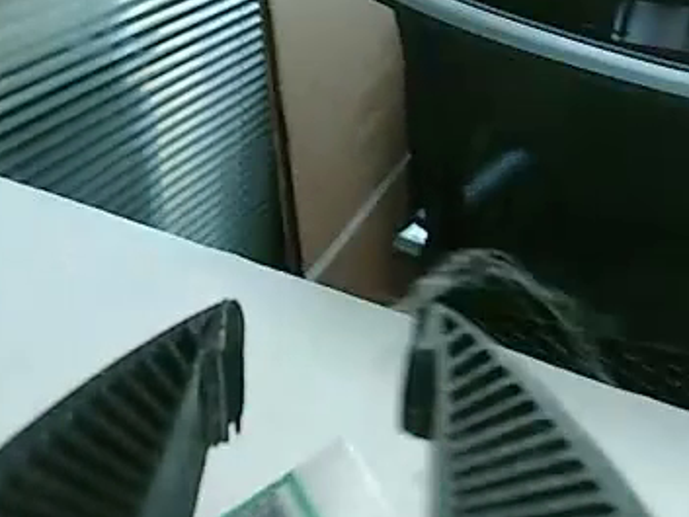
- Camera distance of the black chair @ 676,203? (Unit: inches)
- Roughly 21.2 in from the viewpoint.
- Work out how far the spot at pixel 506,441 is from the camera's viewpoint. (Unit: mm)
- The camera is 103 mm from the spot at pixel 506,441.
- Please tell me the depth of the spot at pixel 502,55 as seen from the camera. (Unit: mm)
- I'd say 500 mm.
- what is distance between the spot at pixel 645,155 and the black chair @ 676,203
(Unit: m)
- My estimate is 0.045 m.
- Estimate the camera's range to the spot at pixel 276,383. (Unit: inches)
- Approximately 20.1 in.
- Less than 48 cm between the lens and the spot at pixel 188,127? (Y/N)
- N
